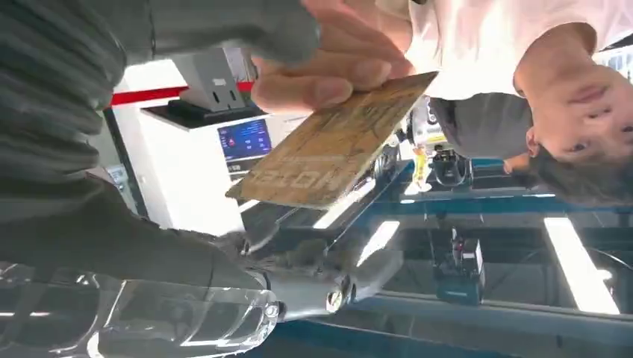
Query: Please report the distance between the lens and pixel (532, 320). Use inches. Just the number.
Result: 79.7
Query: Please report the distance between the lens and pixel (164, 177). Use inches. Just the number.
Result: 122.2
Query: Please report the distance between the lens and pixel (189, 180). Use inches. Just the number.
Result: 129.2
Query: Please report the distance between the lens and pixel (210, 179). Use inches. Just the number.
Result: 136.0
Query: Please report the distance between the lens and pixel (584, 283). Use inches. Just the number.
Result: 78.3
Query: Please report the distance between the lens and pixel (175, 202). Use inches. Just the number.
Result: 124.9
